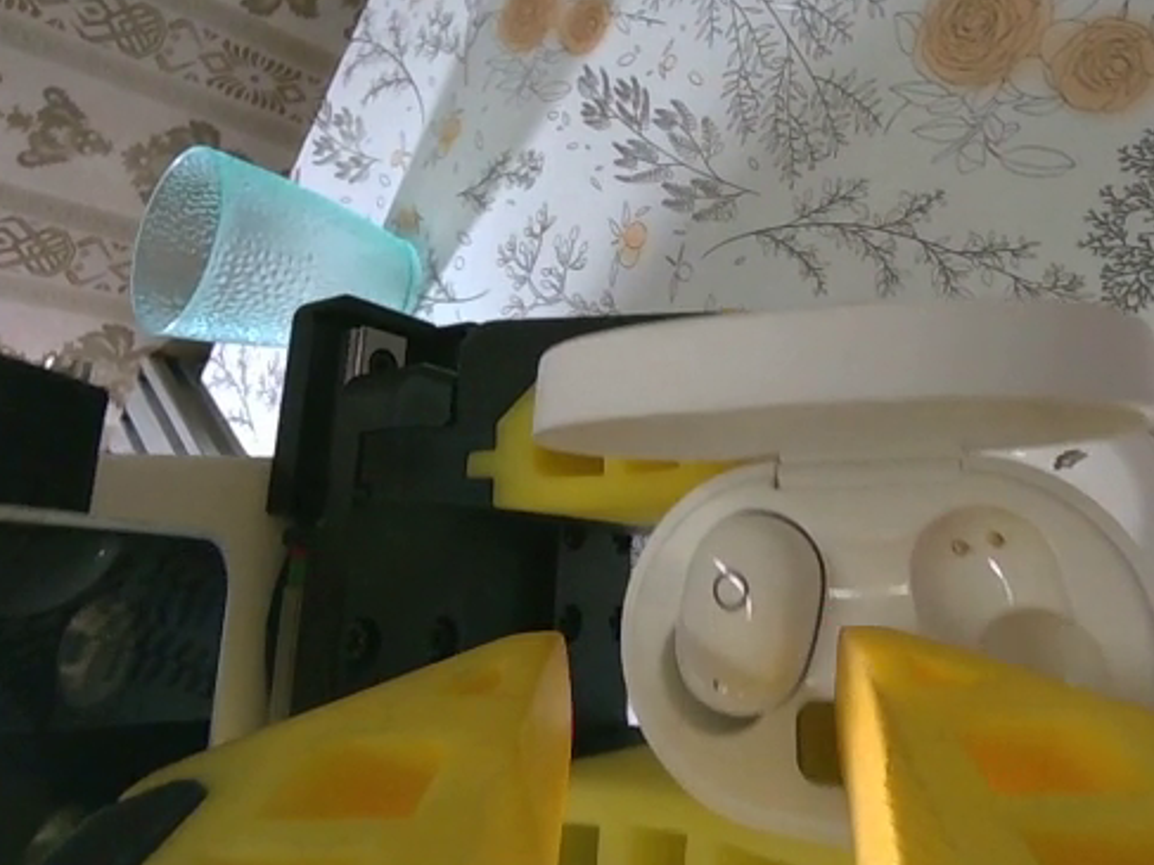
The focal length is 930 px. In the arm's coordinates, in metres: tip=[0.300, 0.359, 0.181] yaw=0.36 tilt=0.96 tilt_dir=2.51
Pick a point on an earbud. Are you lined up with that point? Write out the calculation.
Earbud: at (757, 581)
Spot straight below the gripper: (747, 670)
Error right in the image ≈ 0.002 m
Error up in the image ≈ 0.010 m
Image right, in the arm's axes = (cos(yaw), sin(yaw)) = (cos(0.36), sin(0.36)) = (0.936, 0.352)
Image up, in the arm's axes = (-sin(yaw), cos(yaw)) = (-0.352, 0.936)
Move = error right * image right + error up * image up = 0.002 * (0.936, 0.352) + 0.010 * (-0.352, 0.936) = (-0.002, 0.010) m
Goal = tip + move = (0.300, 0.359) + (-0.002, 0.010) = (0.298, 0.369) m
Length of the move = sqrt((-0.002)^2 + 0.010^2) = 0.010 m
Lined up (within 0.02 m)? 0.010 < 0.02, so yes
